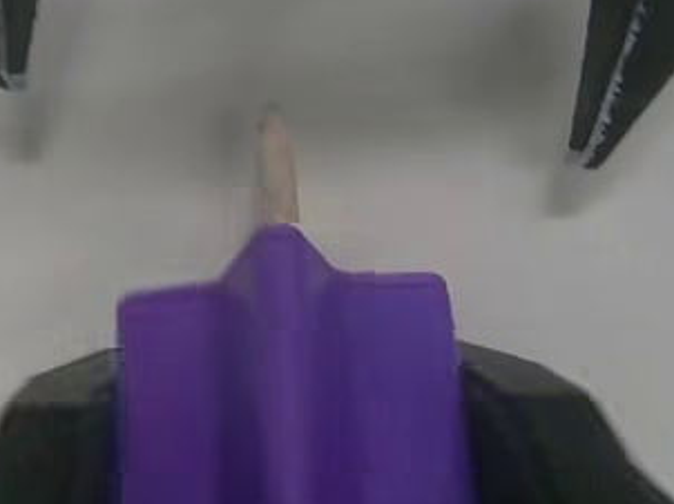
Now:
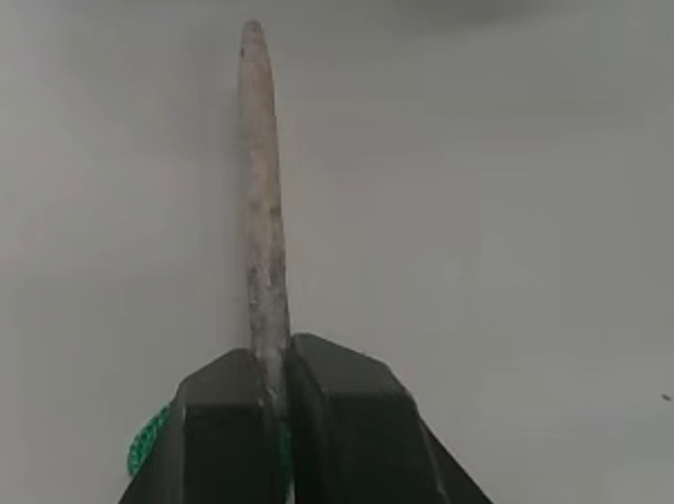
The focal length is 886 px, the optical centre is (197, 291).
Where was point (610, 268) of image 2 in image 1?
out of view
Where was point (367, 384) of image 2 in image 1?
on the gripper
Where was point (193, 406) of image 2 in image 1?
on the gripper
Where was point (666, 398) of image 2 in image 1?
out of view
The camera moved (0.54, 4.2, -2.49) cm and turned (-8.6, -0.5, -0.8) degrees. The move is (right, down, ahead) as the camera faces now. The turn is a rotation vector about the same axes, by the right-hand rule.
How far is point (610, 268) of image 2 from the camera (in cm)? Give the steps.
In image 1: out of view, so can't triangulate
Depth by eye ≈ 10.6 cm
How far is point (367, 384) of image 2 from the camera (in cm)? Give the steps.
In image 1: it moves with the camera, so can't triangulate
Depth by eye ≈ 7.9 cm
